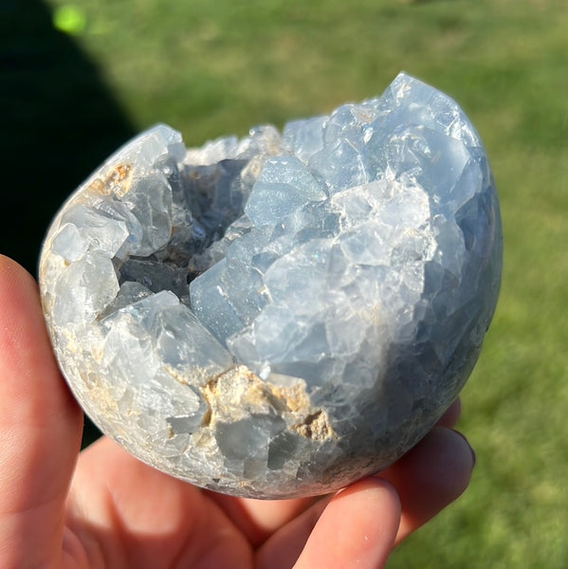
1. What would you say the width of the celestite sphere is?
8.5 centimetres
